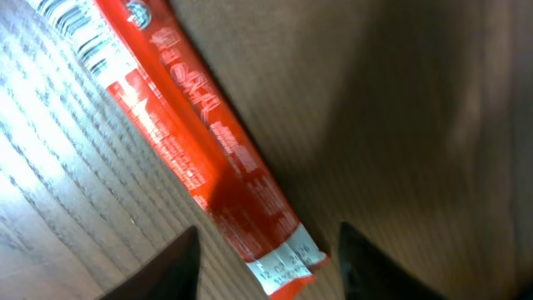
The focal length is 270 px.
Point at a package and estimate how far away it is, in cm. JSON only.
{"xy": [139, 58], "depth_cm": 8.1}
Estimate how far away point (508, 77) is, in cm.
11.8
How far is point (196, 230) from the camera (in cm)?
9.1
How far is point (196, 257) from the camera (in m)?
0.083
